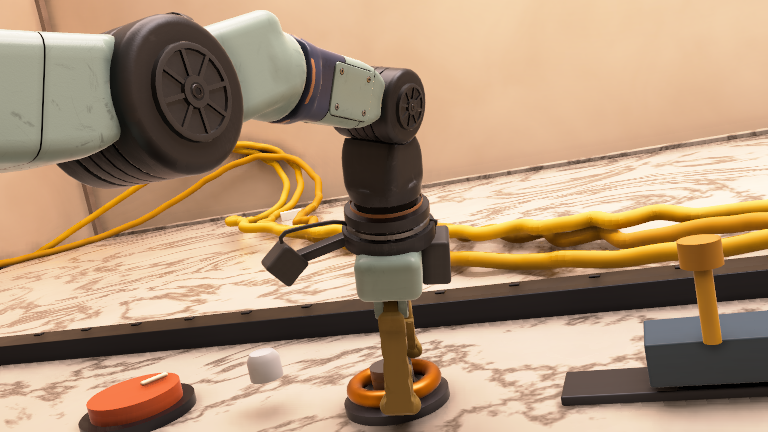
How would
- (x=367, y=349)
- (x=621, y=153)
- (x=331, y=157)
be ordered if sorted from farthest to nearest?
(x=331, y=157), (x=621, y=153), (x=367, y=349)

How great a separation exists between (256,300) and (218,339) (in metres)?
0.220

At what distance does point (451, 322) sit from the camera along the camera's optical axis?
0.800 m

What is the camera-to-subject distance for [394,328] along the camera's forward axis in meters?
0.530

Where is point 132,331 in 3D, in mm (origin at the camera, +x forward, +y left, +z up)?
(954, 328, -151)

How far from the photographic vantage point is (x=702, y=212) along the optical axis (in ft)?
3.077

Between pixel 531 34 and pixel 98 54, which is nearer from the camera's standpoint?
pixel 98 54

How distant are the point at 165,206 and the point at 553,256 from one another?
71.95 inches

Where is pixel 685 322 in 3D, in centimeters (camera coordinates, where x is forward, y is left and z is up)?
(54.8, -22.6, -8.0)

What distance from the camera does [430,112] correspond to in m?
2.245

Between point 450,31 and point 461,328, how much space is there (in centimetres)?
154.9

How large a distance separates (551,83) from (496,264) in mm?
1257

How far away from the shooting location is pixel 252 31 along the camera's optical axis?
1.216 ft

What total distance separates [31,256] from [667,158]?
192.8cm

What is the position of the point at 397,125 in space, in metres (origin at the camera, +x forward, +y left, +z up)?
(0.489, -0.009, 0.060)

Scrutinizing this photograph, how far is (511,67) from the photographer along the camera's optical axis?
7.026 ft

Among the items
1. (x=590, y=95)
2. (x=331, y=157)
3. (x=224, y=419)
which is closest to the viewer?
(x=224, y=419)

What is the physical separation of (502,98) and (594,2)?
14.36 inches

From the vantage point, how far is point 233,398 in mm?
711

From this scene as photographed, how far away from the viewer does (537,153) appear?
2166mm

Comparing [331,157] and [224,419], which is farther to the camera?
[331,157]

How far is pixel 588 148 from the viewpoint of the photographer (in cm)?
211.7

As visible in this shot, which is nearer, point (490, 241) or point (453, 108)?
point (490, 241)
